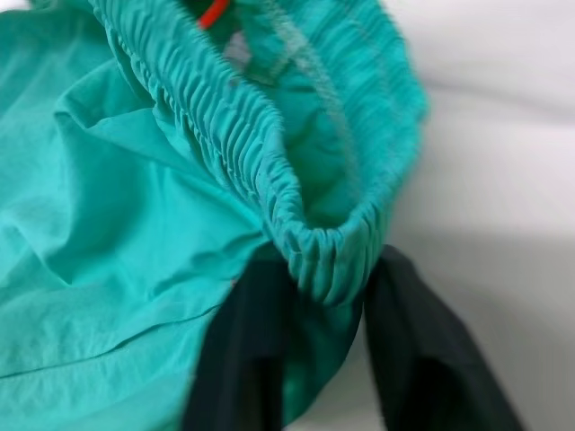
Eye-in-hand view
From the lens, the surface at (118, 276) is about 13.8cm away.
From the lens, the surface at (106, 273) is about 14.0cm away.
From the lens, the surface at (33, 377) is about 13.3cm away.
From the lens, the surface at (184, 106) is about 10.4cm away.
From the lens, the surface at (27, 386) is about 13.3cm away.
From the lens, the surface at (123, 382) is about 12.2cm away.
